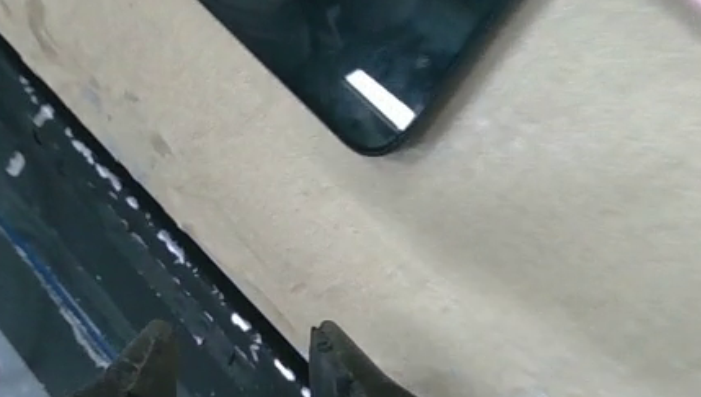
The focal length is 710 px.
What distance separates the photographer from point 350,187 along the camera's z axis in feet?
0.636

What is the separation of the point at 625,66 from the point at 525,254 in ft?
0.150

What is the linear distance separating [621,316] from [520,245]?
26 mm

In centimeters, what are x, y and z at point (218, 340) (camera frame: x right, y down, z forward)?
(-4.4, 4.7, 22.9)

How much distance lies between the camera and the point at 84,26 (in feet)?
0.776

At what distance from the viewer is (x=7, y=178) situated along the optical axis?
0.273m

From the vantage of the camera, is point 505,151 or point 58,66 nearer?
point 505,151

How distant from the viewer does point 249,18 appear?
0.625 feet

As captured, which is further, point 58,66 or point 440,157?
point 58,66

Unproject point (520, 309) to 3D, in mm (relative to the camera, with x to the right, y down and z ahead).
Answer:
(40, 27, 176)

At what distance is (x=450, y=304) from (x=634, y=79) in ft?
0.221

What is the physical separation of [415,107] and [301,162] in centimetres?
4.4

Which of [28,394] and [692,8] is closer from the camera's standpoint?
[692,8]

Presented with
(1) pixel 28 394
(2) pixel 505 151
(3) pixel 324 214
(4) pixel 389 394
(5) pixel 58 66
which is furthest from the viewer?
(1) pixel 28 394

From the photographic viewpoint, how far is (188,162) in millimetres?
224

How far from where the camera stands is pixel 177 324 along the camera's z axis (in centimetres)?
23.7

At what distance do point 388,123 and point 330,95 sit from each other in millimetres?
17

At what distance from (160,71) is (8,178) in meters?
0.098

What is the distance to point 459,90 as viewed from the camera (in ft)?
0.568

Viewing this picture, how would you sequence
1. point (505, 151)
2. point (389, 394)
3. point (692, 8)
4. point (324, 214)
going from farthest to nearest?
point (324, 214), point (505, 151), point (692, 8), point (389, 394)

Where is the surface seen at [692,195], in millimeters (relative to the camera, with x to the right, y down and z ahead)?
(67, 0, 152)

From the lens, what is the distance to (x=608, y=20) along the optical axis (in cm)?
15.4

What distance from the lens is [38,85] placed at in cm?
25.9
